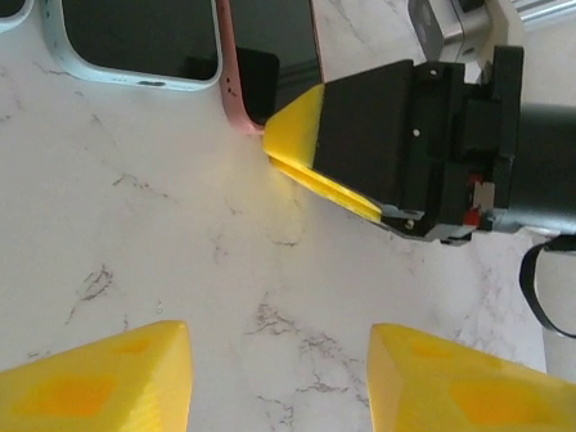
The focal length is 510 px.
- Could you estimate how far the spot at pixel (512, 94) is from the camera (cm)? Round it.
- 17 cm
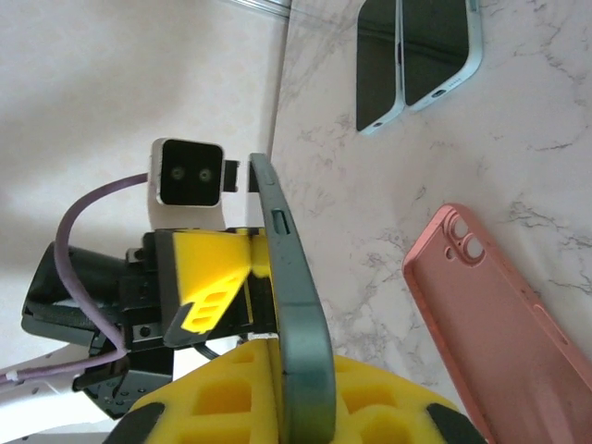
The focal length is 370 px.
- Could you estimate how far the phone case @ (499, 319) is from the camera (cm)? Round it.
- 21 cm
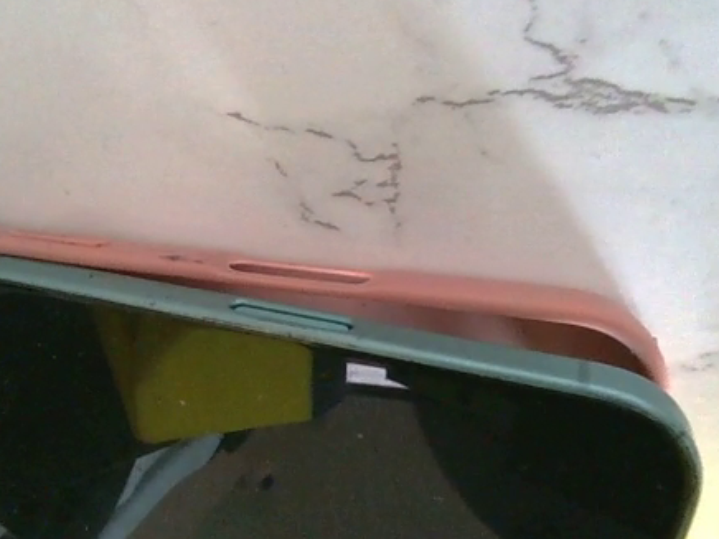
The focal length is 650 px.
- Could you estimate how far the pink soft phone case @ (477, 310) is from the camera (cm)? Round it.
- 9 cm
